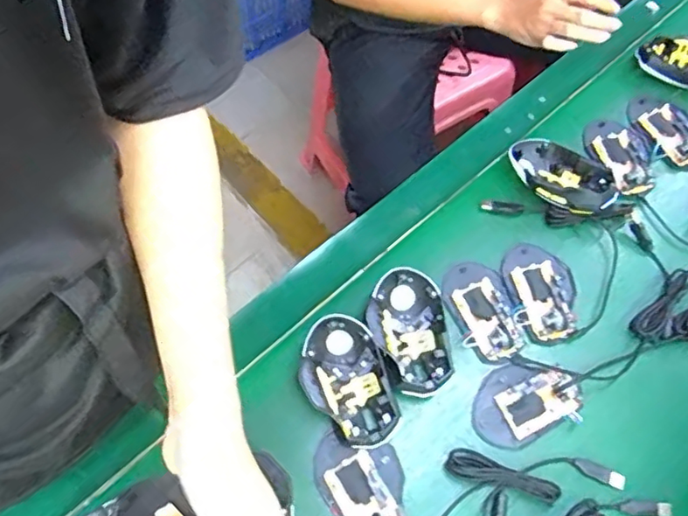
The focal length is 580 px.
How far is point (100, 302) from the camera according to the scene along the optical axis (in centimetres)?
37.0

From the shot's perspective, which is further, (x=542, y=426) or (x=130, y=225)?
(x=542, y=426)

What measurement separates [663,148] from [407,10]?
394mm

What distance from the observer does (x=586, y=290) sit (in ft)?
1.991

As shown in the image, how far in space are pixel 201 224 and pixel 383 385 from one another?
0.813 ft

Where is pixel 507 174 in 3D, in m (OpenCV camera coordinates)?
(0.189, -0.096, 0.659)

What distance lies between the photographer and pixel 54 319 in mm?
348

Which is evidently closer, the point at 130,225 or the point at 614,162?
the point at 130,225

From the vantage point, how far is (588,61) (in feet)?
2.291

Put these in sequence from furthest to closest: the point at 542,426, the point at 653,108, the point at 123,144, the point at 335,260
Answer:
1. the point at 653,108
2. the point at 335,260
3. the point at 542,426
4. the point at 123,144

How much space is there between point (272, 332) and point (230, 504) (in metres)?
0.264

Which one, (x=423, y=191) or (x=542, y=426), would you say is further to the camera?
(x=423, y=191)

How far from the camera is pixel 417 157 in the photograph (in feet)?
2.847

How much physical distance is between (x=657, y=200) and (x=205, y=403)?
558 mm

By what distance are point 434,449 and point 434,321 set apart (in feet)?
0.397

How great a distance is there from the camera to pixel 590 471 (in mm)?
531

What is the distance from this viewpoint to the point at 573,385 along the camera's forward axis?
54.8 cm

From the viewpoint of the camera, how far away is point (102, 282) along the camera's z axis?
0.375 metres

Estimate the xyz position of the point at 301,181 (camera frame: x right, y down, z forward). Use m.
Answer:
(-0.107, -0.197, 1.501)

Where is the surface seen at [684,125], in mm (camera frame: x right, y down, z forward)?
(408, -159, 674)

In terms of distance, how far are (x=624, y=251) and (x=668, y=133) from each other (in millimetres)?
168

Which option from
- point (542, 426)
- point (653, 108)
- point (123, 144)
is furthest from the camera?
point (653, 108)

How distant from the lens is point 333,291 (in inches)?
23.75
